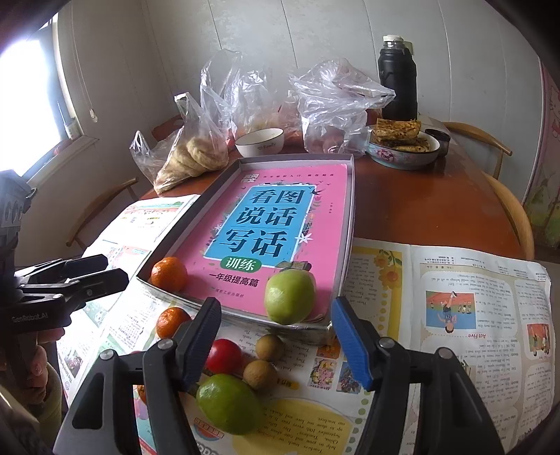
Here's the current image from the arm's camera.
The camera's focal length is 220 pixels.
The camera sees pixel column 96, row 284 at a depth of 115 mm.
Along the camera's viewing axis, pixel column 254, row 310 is 193 mm out.
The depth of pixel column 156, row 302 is 234 mm.
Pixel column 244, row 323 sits 175 mm from the camera.
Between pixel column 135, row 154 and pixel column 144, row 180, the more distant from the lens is pixel column 144, row 180.
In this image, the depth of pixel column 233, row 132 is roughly 513 mm.
